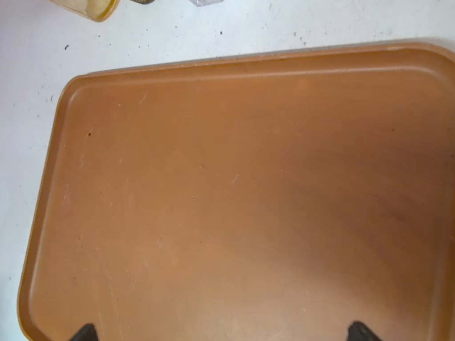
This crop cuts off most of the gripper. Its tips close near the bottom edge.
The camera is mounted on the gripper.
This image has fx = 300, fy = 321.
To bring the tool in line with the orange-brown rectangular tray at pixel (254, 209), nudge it right.
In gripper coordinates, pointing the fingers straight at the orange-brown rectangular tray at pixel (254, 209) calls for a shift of 2.7cm right and 2.8cm down.
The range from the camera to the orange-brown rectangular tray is 20.5cm.
